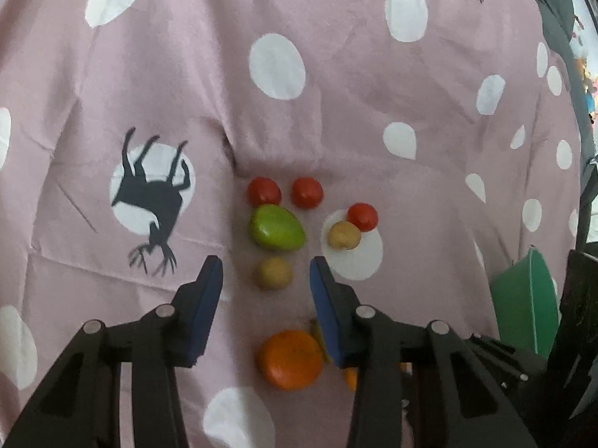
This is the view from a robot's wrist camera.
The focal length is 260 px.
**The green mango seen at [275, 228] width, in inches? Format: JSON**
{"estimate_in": 1.6}

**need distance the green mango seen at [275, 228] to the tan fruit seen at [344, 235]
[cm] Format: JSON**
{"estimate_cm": 6.6}

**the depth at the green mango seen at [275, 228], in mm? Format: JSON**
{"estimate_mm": 183}

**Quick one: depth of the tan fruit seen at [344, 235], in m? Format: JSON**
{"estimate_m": 0.209}

